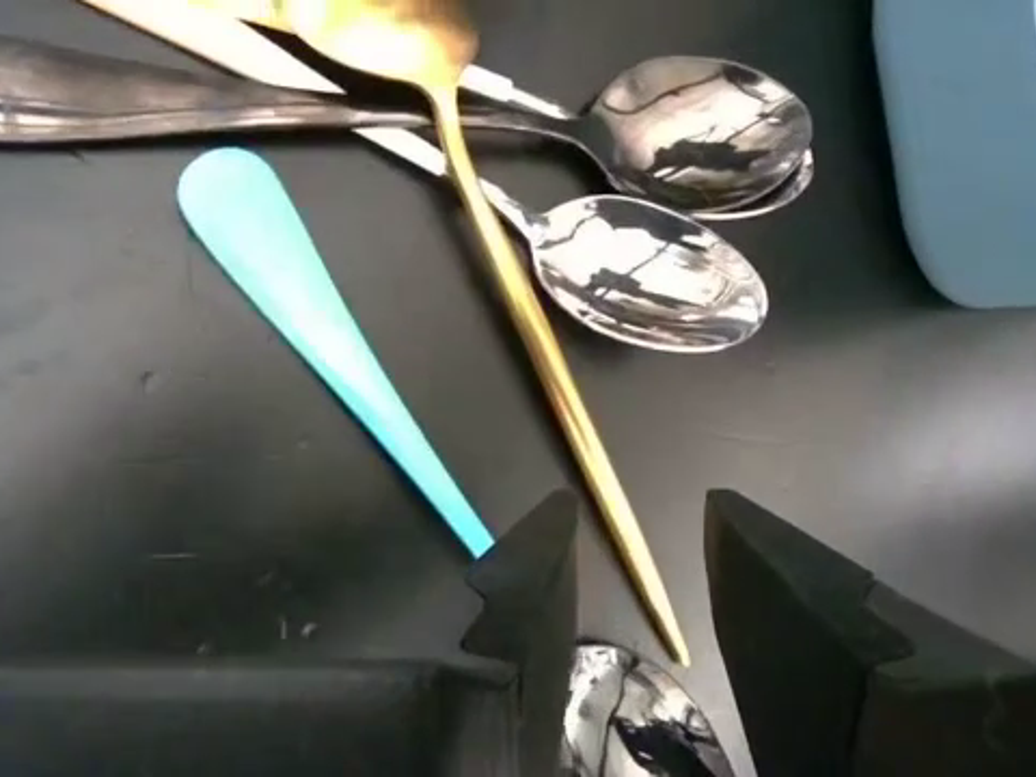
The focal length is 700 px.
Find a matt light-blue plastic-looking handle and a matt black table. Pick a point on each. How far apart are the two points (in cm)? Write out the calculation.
Matt light-blue plastic-looking handle: pixel (320, 335), depth ≈ 12.2 cm
Matt black table: pixel (72, 432), depth ≈ 10.6 cm
Difference across the image ≈ 3.6 cm
Depth difference = 12.2 − 10.6 = 1.6 cm
Distance = √(difference across the image² + depth difference²) = √(3.6² + 1.6²) = 3.9 cm
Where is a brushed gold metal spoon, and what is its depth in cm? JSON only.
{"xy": [523, 324], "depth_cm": 13.8}
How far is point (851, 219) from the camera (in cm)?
20.8
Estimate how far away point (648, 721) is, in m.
0.138
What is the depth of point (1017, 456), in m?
0.247
